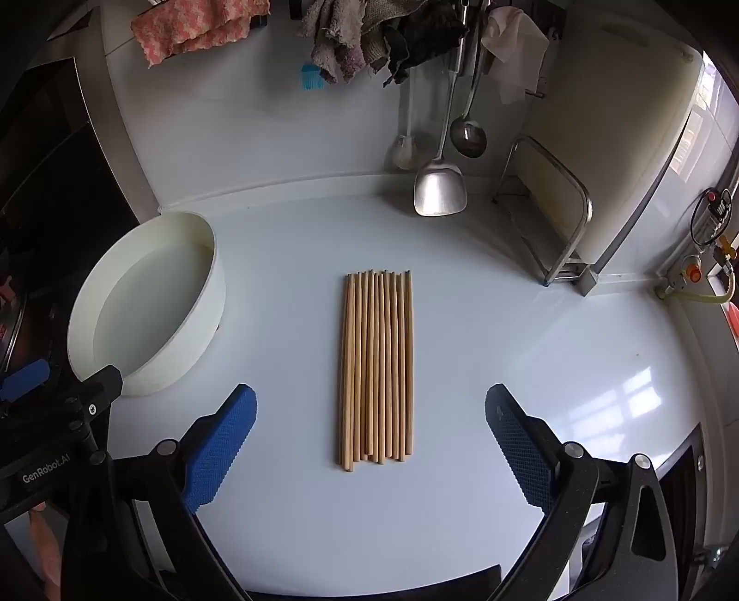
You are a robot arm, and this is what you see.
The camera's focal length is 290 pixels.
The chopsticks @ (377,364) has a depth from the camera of 308 mm.
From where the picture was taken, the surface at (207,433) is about 73 mm away.
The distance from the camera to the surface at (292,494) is 232 mm.
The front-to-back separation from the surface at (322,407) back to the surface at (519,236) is 154 mm.
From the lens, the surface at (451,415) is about 282 mm away.
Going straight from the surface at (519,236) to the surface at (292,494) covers 509 mm.
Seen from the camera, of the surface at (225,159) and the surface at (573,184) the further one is the surface at (225,159).
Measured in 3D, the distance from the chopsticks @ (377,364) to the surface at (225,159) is 416 mm.
